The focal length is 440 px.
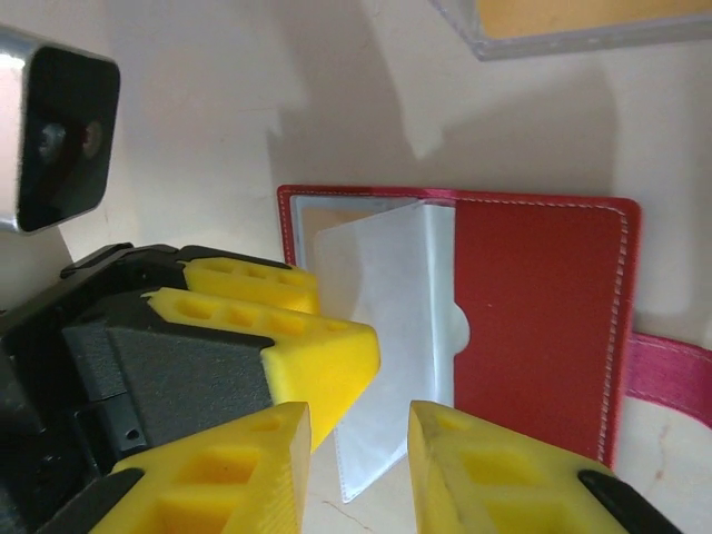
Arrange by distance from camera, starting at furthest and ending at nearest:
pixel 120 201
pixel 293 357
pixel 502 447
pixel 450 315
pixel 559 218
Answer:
pixel 120 201 → pixel 450 315 → pixel 559 218 → pixel 293 357 → pixel 502 447

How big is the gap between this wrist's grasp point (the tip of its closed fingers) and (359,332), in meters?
0.031

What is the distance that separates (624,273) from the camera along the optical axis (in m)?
0.119

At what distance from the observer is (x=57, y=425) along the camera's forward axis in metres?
0.103

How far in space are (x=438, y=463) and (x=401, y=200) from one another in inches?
4.73

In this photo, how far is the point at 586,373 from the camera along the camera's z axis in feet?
0.433

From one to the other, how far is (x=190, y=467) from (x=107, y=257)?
0.345ft

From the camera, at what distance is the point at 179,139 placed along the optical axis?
287 mm

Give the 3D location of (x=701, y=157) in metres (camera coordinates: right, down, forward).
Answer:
(0.086, -0.027, 0.108)

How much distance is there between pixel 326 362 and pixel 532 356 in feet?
0.244

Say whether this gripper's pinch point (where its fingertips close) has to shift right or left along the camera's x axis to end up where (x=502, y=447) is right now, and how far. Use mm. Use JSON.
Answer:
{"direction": "right", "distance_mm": 23}

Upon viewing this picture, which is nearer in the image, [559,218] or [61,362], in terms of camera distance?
[61,362]

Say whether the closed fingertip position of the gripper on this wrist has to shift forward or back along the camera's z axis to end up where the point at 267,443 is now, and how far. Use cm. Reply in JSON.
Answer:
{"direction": "back", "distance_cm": 2.3}

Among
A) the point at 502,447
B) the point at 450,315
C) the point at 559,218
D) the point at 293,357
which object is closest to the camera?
the point at 502,447

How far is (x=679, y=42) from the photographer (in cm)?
10.5

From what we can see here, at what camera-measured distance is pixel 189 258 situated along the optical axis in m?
0.152

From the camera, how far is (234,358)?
0.100 m

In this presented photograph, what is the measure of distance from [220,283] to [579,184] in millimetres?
115

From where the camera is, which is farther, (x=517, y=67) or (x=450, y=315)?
(x=450, y=315)

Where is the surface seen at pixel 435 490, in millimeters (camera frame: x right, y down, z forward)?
(12, 34, 66)

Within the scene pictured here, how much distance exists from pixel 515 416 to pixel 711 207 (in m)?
0.088

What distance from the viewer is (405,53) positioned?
157mm

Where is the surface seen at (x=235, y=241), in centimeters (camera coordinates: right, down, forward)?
(-7.3, -1.5, 27.0)

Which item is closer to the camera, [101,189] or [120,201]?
[101,189]

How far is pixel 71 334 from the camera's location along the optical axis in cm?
10.4

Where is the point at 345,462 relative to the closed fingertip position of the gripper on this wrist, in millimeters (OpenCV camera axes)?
(-4, 37, 64)

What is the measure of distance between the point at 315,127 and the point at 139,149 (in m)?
0.204
